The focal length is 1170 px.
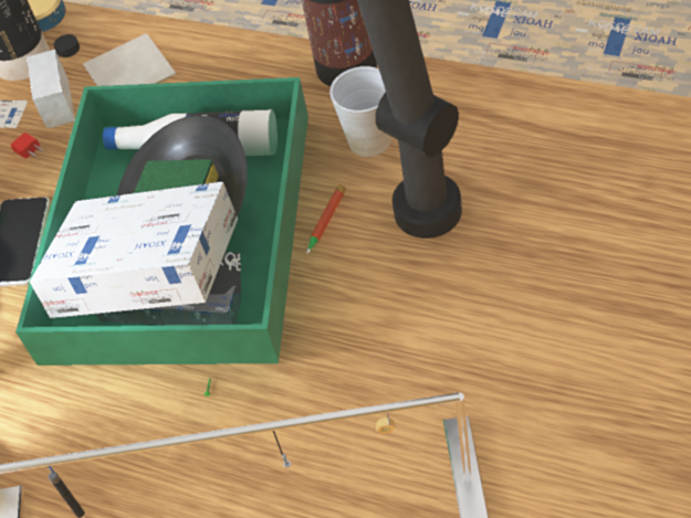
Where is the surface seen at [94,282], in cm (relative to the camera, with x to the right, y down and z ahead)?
(-28.3, 2.6, 132.1)

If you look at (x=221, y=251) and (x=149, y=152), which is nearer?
(x=221, y=251)

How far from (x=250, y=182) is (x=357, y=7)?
27.1cm

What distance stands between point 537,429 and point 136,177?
0.63 meters

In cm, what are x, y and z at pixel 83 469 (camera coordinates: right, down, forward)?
(-29.8, 24.0, 133.1)

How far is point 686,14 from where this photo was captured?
2673 mm

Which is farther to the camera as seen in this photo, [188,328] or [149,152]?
[149,152]

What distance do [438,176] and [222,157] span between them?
283mm

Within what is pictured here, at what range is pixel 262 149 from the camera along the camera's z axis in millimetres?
1547

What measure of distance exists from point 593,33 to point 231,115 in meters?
1.37

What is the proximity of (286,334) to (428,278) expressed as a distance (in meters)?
0.18

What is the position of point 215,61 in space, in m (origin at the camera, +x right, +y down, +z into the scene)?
(-0.190, -0.289, 1.710)

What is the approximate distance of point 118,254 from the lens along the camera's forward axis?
1.33 meters

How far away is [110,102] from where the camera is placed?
5.298 feet

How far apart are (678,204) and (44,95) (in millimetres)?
861

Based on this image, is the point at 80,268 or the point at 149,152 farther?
the point at 149,152

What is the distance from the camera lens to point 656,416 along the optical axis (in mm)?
1279

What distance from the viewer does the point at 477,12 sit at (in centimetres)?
276.8

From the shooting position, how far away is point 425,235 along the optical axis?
1.46m

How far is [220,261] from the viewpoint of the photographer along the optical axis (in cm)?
136.2

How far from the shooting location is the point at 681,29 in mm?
2648
